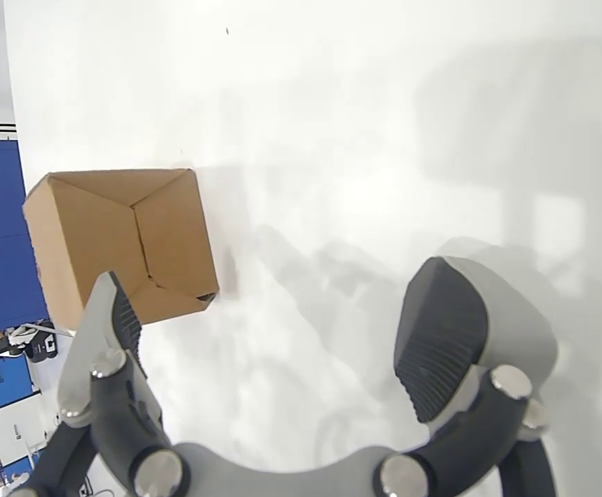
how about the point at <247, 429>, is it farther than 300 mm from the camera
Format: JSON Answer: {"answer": false}
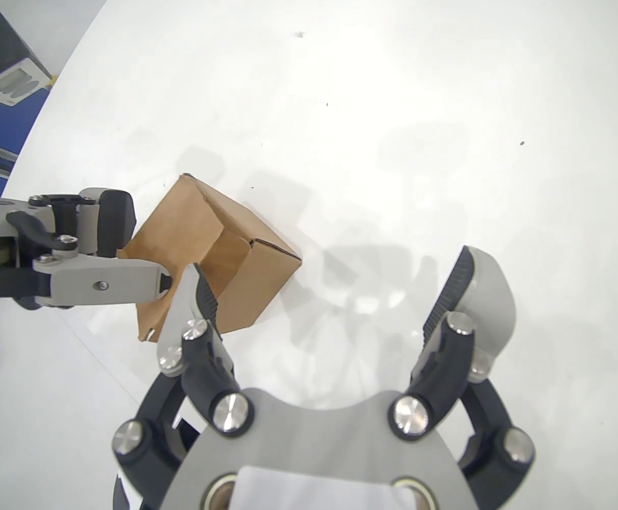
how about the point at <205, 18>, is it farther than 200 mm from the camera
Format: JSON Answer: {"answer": true}
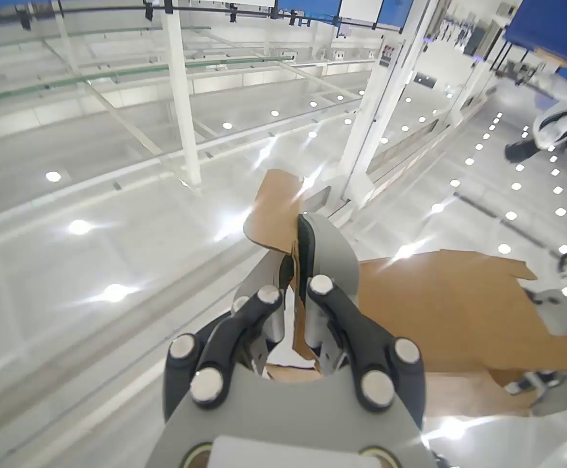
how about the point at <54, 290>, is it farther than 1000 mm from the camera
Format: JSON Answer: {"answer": true}
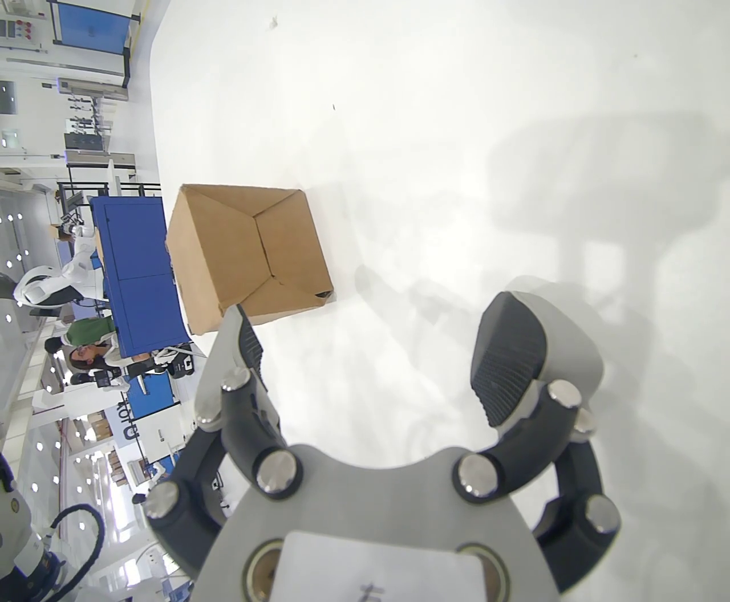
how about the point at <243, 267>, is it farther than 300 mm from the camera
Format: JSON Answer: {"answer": false}
